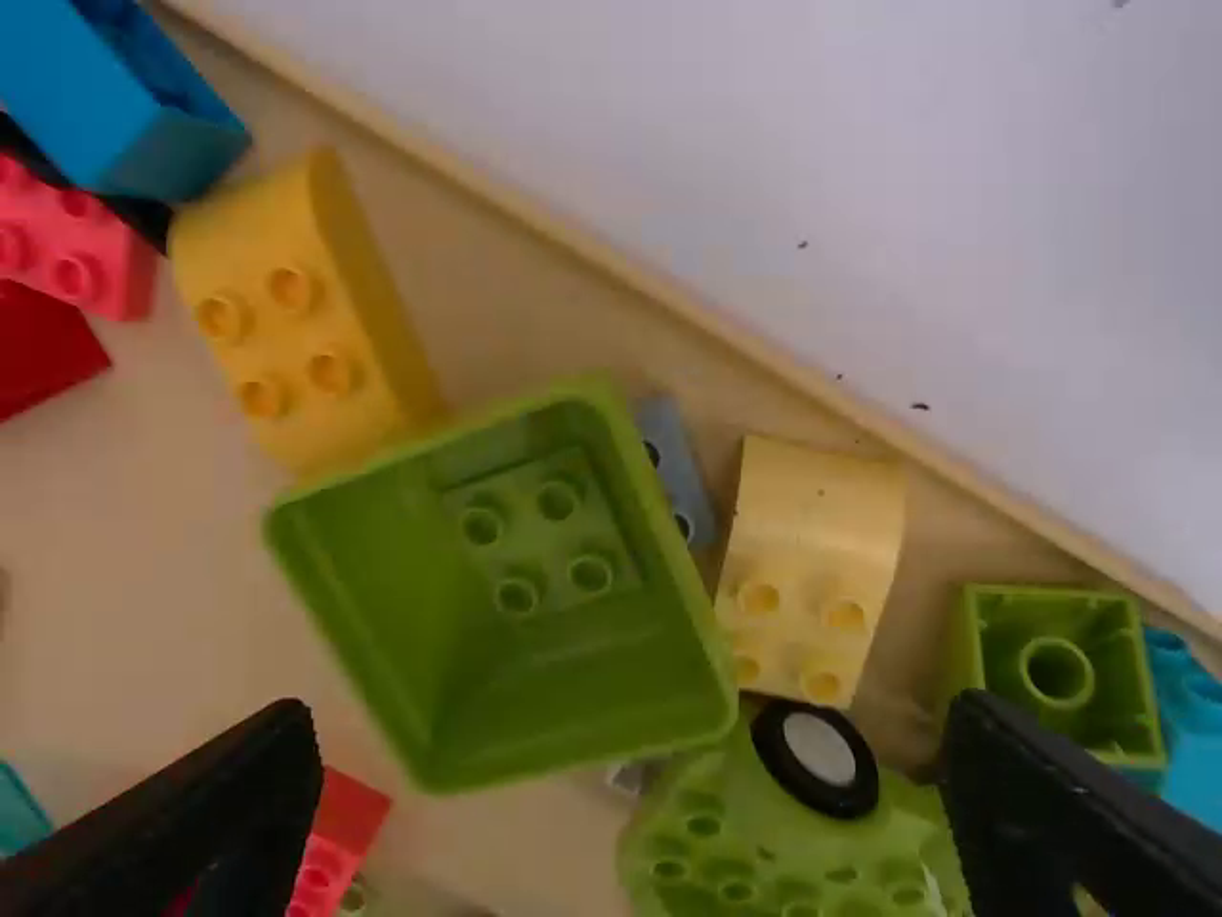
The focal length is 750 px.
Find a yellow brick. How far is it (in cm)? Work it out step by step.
Position in the image: (281, 277)
Opposite edges: (216, 358), (392, 280)
Span in pixels = sqrt((392 - 216)^2 + (358 - 280)^2) = 193 px
Physical span: about 3.7 cm
Distance from the camera = focal length * physical span / span in pixels = 750 * 3.7 / 193 = 14.4 cm
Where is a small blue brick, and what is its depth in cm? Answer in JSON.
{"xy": [96, 81], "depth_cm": 11.5}
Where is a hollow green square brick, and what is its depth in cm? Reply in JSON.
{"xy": [1054, 650], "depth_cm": 14.5}
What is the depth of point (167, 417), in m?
0.173
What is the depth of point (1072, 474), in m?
0.152
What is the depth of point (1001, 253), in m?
0.138
